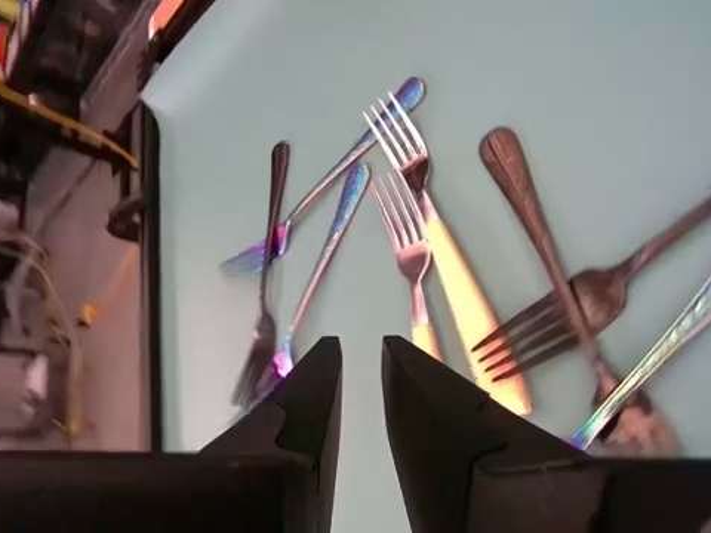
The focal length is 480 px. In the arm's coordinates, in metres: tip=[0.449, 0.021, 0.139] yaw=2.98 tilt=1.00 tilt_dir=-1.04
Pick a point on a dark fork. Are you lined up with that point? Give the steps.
Dark fork: at (538, 335)
Going straight down, the gripper lands at: (575, 397)
Gap right in the picture ≈ -0.009 m
Gap up in the picture ≈ 0.028 m
Picture right, in the arm's axes = (cos(yaw), sin(yaw)) = (cos(2.98), sin(2.98)) = (-0.987, 0.161)
Picture up, in the arm's axes = (-sin(yaw), cos(yaw)) = (-0.161, -0.987)
Move = gap right × picture right + gap up × picture up = -0.009 × (-0.987, 0.161) + 0.028 × (-0.161, -0.987) = (0.004, -0.029) m
New position = tip + move = (0.449, 0.021) + (0.004, -0.029) = (0.453, -0.008) m
Length of the move = √(0.004² + (-0.029)²) = 0.029 m
Lined up (within 0.02 m)? 0.029 ≥ 0.02, so no
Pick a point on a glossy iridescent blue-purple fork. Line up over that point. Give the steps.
Glossy iridescent blue-purple fork: at (245, 264)
Going straight down, the gripper lands at: (575, 397)
Gap right in the picture ≈ -0.225 m
Gap up in the picture ≈ 0.121 m
Picture right, in the arm's axes = (cos(yaw), sin(yaw)) = (cos(2.98), sin(2.98)) = (-0.987, 0.161)
Picture up, in the arm's axes = (-sin(yaw), cos(yaw)) = (-0.161, -0.987)
Move = gap right × picture right + gap up × picture up = -0.225 × (-0.987, 0.161) + 0.121 × (-0.161, -0.987) = (0.203, -0.156) m
New position = tip + move = (0.449, 0.021) + (0.203, -0.156) = (0.652, -0.135) m
Length of the move = √(0.203² + (-0.156)²) = 0.256 m
Lined up before the move (within 0.02 m)? 0.256 ≥ 0.02, so no
